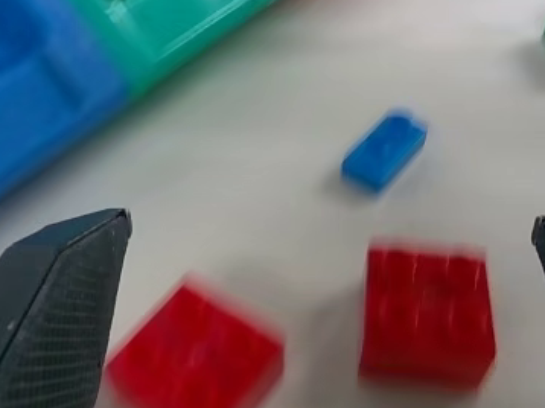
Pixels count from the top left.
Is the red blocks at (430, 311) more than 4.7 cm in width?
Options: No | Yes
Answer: No
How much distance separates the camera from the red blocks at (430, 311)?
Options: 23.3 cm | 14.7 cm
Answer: 14.7 cm
